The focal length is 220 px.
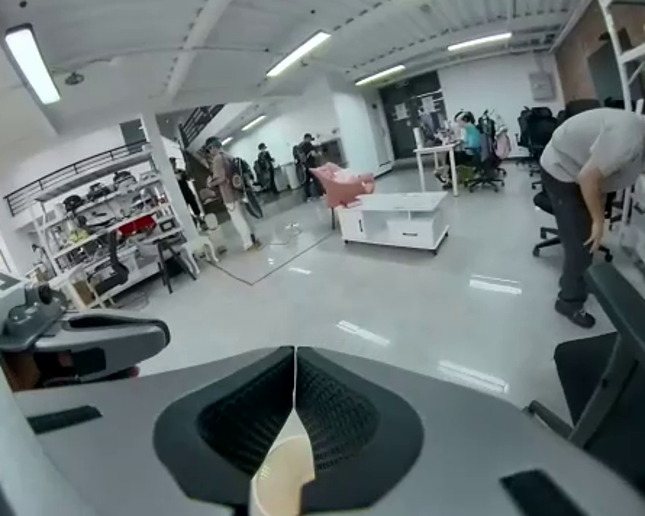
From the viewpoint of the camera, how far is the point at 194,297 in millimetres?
2099

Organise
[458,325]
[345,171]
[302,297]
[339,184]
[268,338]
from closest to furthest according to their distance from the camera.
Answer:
[458,325] → [268,338] → [302,297] → [339,184] → [345,171]

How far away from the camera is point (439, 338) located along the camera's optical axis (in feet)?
3.566

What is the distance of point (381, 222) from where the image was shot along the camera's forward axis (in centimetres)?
202.3

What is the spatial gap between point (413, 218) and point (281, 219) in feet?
9.402

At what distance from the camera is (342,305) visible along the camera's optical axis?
1.545 meters

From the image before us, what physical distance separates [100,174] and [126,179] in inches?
20.14

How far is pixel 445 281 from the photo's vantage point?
4.836 feet

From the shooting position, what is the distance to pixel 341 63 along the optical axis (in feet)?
12.187

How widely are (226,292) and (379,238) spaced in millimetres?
1609

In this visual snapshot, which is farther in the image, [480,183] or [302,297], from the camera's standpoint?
[480,183]

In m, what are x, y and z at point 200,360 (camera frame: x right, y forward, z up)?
(-0.813, 1.294, -0.715)

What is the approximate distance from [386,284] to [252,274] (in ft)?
4.605

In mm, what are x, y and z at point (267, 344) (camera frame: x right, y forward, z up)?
(-348, 1344, -564)

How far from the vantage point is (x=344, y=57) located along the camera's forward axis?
135.33 inches

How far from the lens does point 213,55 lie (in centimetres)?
213.9

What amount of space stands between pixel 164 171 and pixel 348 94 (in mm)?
4484

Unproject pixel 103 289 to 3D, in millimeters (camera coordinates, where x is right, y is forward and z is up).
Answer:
(-2478, 1795, -407)

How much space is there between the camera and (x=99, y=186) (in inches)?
79.52

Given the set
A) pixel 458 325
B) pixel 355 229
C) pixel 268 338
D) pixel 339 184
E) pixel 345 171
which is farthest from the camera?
pixel 345 171

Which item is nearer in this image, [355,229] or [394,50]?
[355,229]

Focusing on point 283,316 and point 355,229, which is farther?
point 355,229

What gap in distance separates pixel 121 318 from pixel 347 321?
133.9cm
